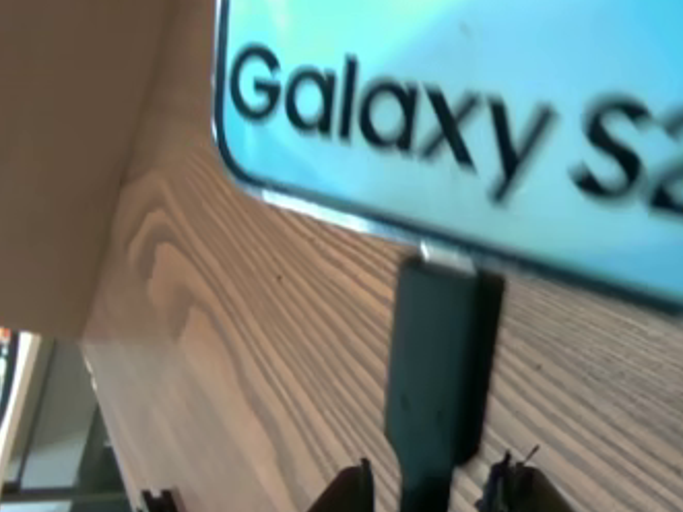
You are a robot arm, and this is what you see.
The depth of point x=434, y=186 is 7 cm.
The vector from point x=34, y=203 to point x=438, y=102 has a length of 76 cm.
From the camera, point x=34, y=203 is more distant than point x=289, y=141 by 67 cm.
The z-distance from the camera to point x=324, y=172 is 7 cm.
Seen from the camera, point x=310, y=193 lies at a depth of 8 cm.
